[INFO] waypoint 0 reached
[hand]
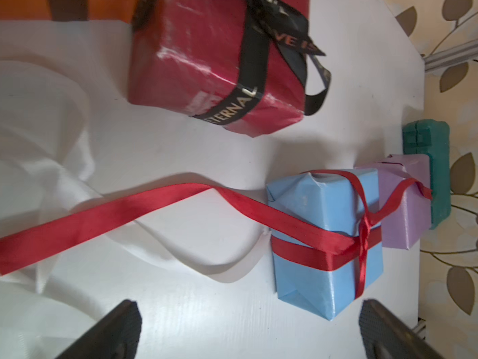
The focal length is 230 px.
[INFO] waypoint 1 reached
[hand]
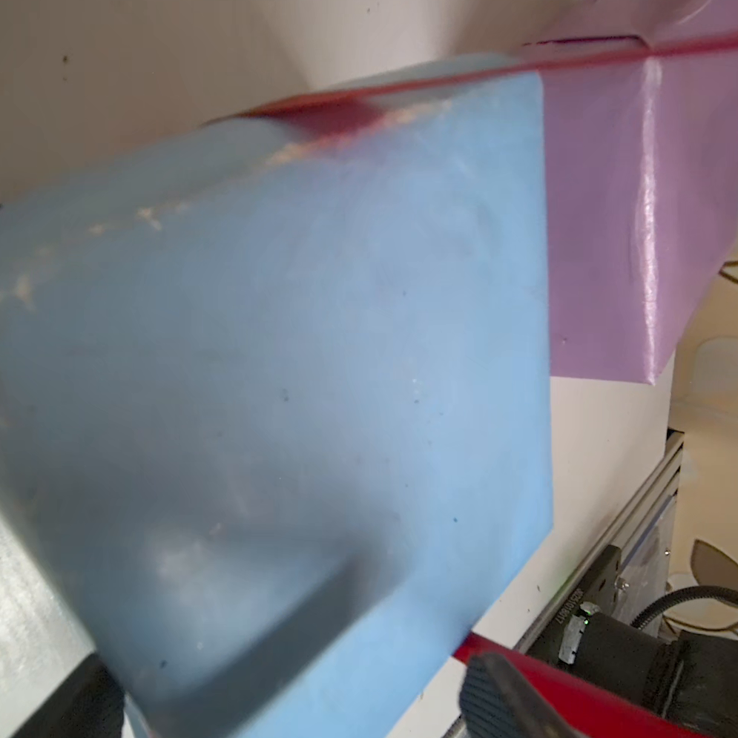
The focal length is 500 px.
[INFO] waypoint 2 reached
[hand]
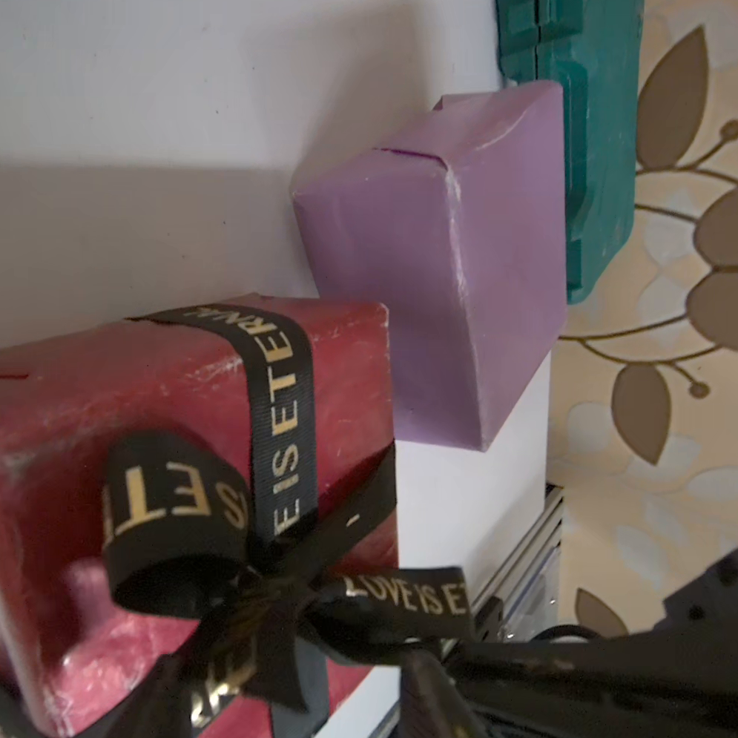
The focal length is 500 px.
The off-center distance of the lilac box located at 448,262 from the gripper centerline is 6 cm to the right.
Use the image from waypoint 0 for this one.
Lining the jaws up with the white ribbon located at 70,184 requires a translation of 13 cm to the left and 1 cm up.
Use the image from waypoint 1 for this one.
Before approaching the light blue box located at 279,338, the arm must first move 0 cm to the left and 6 cm up.
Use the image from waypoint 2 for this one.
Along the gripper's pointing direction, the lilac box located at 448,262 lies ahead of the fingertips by 14 cm.
